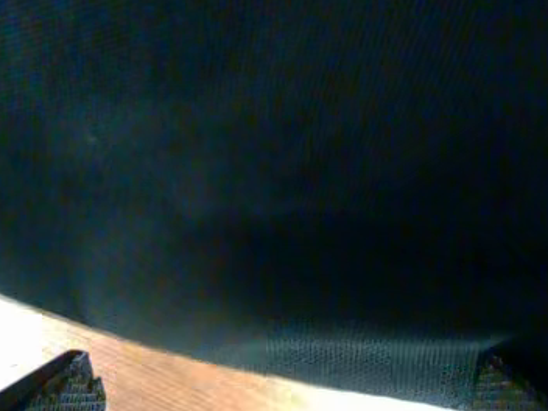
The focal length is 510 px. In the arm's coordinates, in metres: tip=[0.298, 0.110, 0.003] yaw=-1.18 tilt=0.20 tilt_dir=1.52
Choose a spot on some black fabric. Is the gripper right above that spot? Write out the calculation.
Black fabric: at (344, 148)
Going straight down, the gripper lands at: (293, 351)
Offset right in the image ≈ 0.009 m
Offset up in the image ≈ 0.042 m
Image right, in the arm's axes = (cos(yaw), sin(yaw)) = (cos(-1.18), sin(-1.18)) = (0.381, -0.925)
Image up, in the arm's axes = (-sin(yaw), cos(yaw)) = (0.925, 0.381)
Move = offset right * image right + offset up * image up = 0.009 * (0.381, -0.925) + 0.042 * (0.925, 0.381) = (0.042, 0.008) m
New position = tip + move = (0.298, 0.110) + (0.042, 0.008) = (0.340, 0.118) m
Distance to move = sqrt(0.042^2 + 0.008^2) = 0.043 m
Lined up (within 0.02 m)? 0.043 >= 0.02, so no
